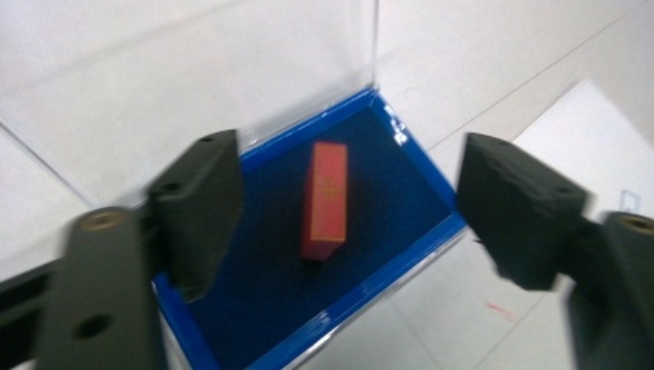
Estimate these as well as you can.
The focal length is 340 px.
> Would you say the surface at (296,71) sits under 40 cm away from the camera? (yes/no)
Yes.
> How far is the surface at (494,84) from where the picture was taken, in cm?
Approximately 20.3 cm.
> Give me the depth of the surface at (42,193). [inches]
Approximately 5.7 in.
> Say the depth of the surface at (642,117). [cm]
Approximately 21.0 cm.
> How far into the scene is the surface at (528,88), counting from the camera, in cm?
Approximately 20.6 cm.
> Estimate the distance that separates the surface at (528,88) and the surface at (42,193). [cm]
Approximately 26.6 cm.
